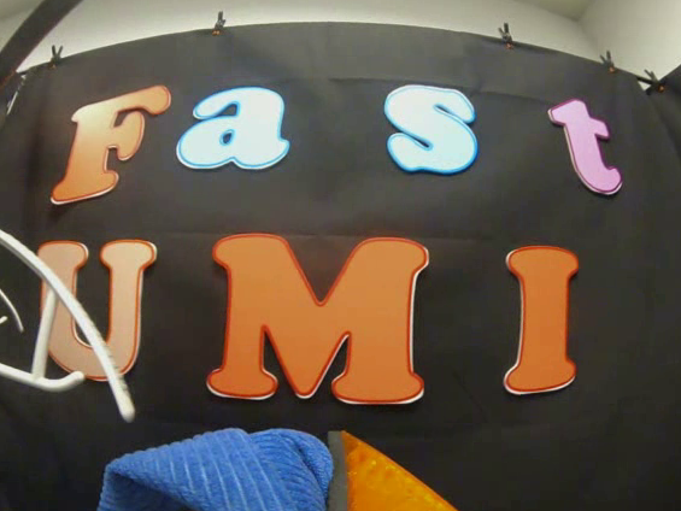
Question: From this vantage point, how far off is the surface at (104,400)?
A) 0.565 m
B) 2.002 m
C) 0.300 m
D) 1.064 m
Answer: A

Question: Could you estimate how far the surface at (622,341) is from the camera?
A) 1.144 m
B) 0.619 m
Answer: B

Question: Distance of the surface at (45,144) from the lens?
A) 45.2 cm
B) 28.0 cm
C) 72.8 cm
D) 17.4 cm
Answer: C

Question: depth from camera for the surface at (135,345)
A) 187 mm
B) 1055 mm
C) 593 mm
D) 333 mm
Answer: C

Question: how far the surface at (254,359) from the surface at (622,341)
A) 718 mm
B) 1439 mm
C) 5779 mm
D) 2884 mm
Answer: A

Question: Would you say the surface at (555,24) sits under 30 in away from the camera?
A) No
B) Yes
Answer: A

